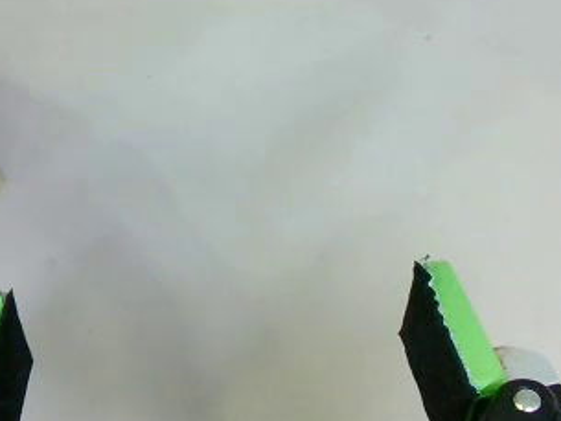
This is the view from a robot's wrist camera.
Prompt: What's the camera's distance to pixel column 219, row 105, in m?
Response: Somewhere near 0.238m.

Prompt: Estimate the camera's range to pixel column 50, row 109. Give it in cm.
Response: 23.6cm.

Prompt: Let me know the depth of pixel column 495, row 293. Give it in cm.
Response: Estimated at 24.4cm.

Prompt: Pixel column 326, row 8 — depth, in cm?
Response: Estimated at 23.6cm.

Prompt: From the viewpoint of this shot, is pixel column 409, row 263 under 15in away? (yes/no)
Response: Yes

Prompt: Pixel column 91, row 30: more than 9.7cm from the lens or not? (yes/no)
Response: Yes

